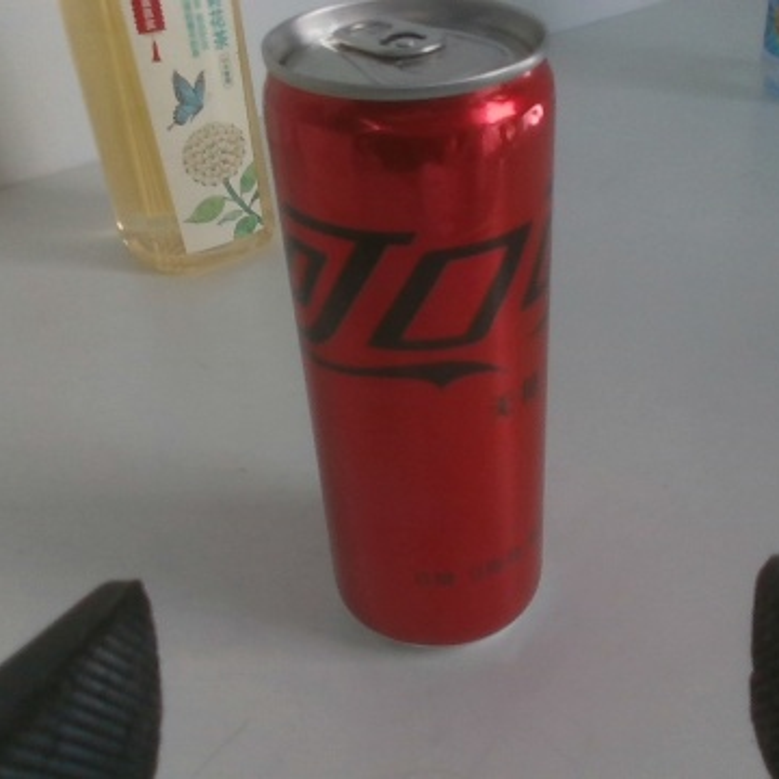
gap between jaw tips and the yellowish tea bottle? Answer in centimeters.
about 31.3 cm

relative position of the can at column 412, row 83 wrt fingertips in gripper coords
Answer in centimeters.
left 0.7 cm, up 6.1 cm, forward 6.8 cm

